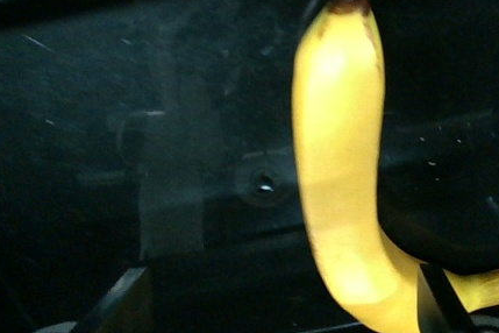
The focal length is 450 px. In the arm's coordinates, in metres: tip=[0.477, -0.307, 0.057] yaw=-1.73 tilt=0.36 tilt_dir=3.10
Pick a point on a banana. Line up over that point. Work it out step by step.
Banana: pixel (370, 275)
Where the gripper would land: (287, 177)
Gap right in the picture: about 0.036 m
Gap up in the picture: about -0.031 m
Picture right, in the arm's axes = (cos(yaw), sin(yaw)) = (cos(-1.73), sin(-1.73)) = (-0.159, -0.987)
Picture up, in the arm's axes = (-sin(yaw), cos(yaw)) = (0.987, -0.159)
Move = gap right * picture right + gap up * picture up = 0.036 * (-0.159, -0.987) + (-0.031) * (0.987, -0.159) = (-0.036, -0.031) m
Target = tip + move = (0.477, -0.307) + (-0.036, -0.031) = (0.441, -0.338) m
Distance to move = sqrt((-0.036)^2 + (-0.031)^2) = 0.048 m
Lined up before moving (within 0.02 m)? 0.048 >= 0.02, so no
